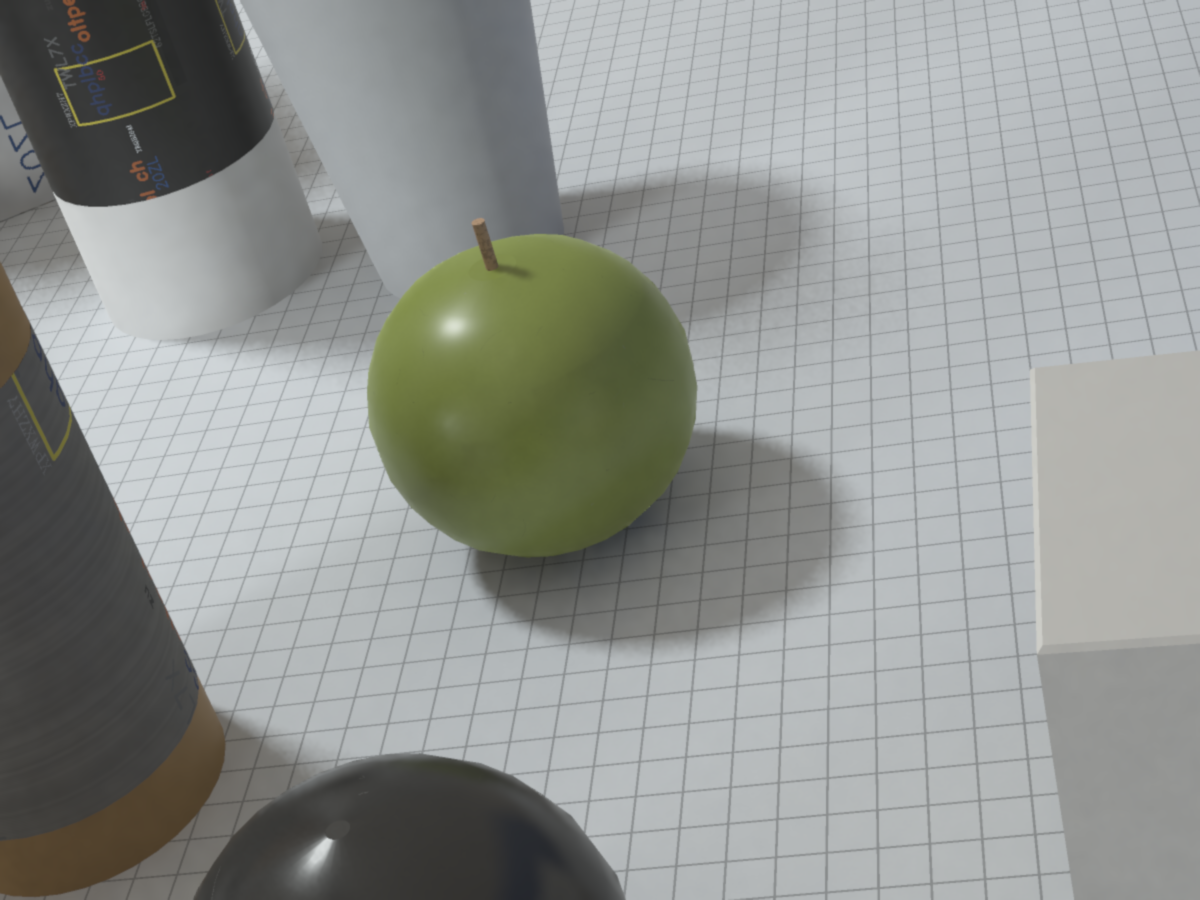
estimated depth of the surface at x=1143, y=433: 11.1 inches.
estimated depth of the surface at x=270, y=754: 14.9 inches.
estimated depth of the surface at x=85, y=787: 13.8 inches.
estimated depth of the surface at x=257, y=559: 17.0 inches.
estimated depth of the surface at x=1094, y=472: 10.9 inches.
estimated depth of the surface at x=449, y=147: 18.5 inches.
